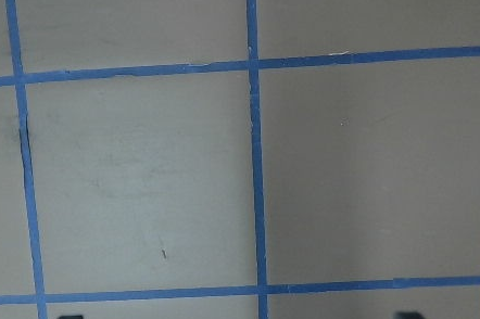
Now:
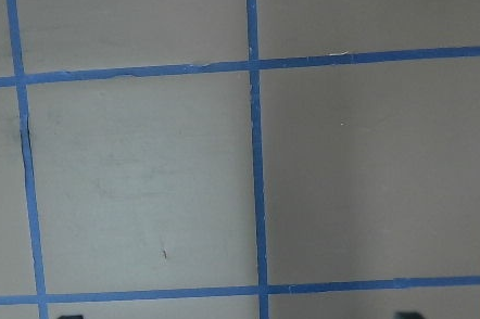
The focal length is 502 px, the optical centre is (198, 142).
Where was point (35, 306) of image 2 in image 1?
[34, 306]
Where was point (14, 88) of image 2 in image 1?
[13, 87]
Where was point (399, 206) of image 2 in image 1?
[398, 206]
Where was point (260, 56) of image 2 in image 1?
[259, 56]
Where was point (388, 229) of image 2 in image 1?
[387, 229]
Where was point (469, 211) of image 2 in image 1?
[469, 211]
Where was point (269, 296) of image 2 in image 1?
[269, 296]
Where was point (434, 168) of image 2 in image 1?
[434, 168]
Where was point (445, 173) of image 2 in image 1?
[445, 173]
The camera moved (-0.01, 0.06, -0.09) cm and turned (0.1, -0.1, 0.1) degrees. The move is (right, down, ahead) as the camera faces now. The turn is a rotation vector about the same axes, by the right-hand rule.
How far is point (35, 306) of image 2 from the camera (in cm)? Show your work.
Same point in image 1: (34, 306)
Lens distortion: small
With the camera's turn undone = (34, 306) rotated by (-0.1, 0.1, -0.1) degrees = (35, 307)
Parallax in y = 307 - 306 = 1 px, too small to triangulate
Depth by eye ≈ 55.2 cm
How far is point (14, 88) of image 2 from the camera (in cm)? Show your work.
Same point in image 1: (13, 87)
Lens distortion: small
With the camera's turn undone = (13, 87) rotated by (-0.1, 0.1, -0.1) degrees = (14, 88)
Parallax in x = 14 - 14 = 0 px, too small to triangulate
Depth by eye ≈ 52.1 cm
